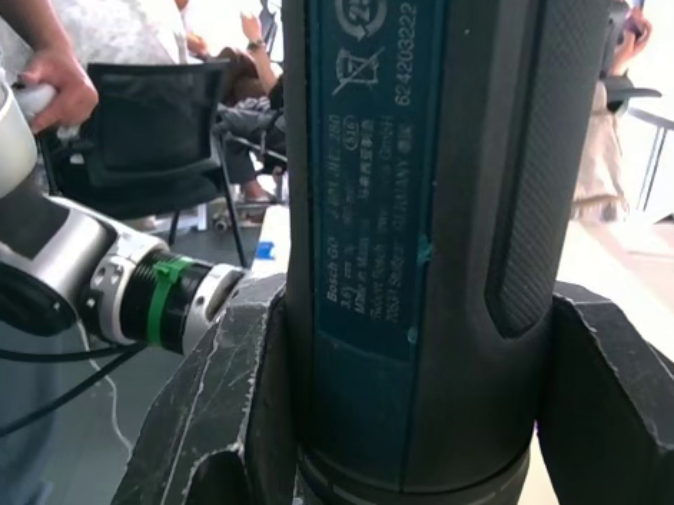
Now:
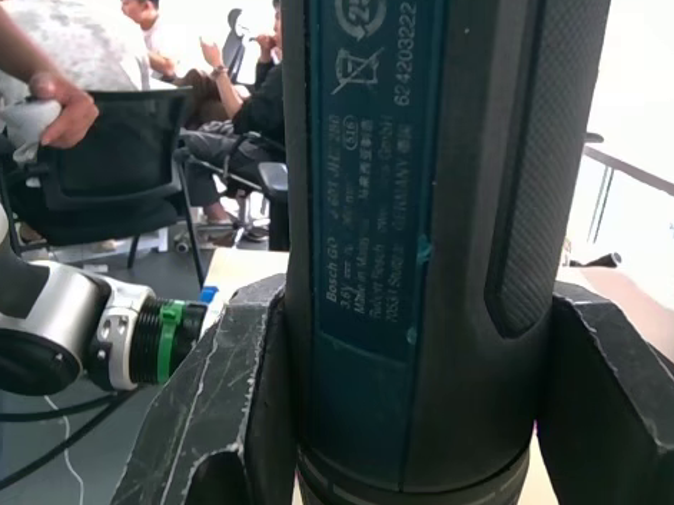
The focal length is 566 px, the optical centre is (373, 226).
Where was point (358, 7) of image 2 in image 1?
on the gripper
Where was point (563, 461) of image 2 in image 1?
on the gripper
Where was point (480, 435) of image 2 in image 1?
on the gripper
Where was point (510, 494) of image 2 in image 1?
on the gripper
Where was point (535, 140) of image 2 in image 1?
on the gripper
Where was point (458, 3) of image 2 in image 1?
on the gripper
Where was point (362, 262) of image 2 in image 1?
on the gripper
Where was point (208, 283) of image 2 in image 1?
[263, 238]
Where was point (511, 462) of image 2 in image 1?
on the gripper
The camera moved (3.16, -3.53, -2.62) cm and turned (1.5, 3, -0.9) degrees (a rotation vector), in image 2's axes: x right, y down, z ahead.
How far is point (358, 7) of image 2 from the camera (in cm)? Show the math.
In image 1: it moves with the camera, so can't triangulate
Estimated depth ≈ 5.6 cm
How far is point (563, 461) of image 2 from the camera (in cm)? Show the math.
In image 1: it moves with the camera, so can't triangulate
Estimated depth ≈ 7.5 cm
